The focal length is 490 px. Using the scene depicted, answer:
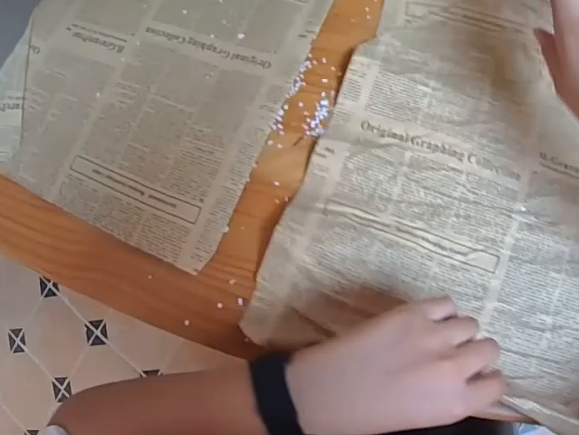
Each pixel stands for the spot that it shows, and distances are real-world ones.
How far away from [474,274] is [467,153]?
11.2 centimetres

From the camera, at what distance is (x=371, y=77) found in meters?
0.44

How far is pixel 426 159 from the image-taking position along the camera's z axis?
0.43 meters

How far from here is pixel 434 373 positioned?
0.924 ft

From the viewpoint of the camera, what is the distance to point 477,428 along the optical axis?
501 mm

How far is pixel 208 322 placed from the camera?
42.3 centimetres

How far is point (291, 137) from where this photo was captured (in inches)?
17.91

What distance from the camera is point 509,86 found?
437 millimetres

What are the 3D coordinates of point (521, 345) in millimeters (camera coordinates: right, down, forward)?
(193, 116, 380)

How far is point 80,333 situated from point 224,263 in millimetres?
1019

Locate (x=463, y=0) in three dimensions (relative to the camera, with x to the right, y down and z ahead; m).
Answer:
(0.179, -0.226, 0.456)

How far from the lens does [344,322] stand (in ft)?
1.36

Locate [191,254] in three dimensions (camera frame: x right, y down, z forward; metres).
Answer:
(-0.087, 0.034, 0.432)

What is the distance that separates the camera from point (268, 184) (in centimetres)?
44.7
